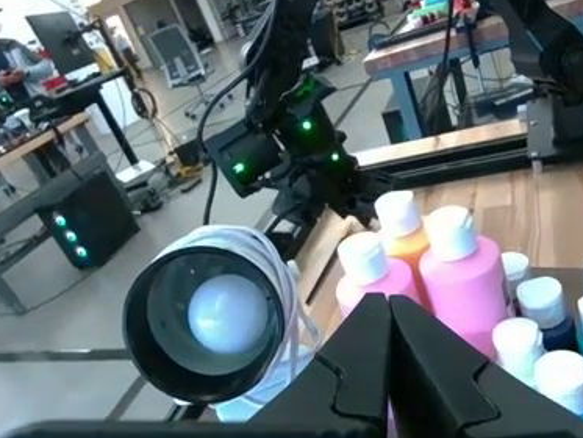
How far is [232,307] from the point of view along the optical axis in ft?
1.21

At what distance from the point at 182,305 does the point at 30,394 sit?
2.36 metres

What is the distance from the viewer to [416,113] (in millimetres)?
1755

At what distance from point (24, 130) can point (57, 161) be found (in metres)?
0.27

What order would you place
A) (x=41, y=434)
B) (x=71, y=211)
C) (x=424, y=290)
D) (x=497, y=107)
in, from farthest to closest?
(x=71, y=211), (x=497, y=107), (x=424, y=290), (x=41, y=434)

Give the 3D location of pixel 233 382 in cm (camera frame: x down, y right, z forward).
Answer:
(11.8, -4.1, 36.6)

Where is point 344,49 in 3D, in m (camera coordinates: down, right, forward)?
(-1.917, 0.618, 5.772)

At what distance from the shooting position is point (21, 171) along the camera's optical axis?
3580 millimetres

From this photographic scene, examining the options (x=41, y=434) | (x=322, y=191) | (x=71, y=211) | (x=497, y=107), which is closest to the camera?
(x=41, y=434)

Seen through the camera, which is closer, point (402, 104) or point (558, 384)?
point (558, 384)

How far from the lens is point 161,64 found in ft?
16.18

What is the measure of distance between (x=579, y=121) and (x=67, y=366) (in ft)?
8.02

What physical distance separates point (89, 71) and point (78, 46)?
18.2 cm

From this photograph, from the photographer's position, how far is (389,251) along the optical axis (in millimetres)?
334

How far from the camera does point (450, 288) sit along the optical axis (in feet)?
0.95

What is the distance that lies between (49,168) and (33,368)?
1.56m

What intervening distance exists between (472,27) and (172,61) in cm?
396.8

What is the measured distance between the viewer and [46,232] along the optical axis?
136.72 inches

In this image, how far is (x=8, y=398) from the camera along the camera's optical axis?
2392mm

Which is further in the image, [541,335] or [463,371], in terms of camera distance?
[541,335]

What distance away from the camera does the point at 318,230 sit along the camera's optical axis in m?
0.73

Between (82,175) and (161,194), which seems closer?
(82,175)

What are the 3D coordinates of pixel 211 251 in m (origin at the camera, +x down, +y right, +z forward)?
(0.023, -0.054, 0.361)
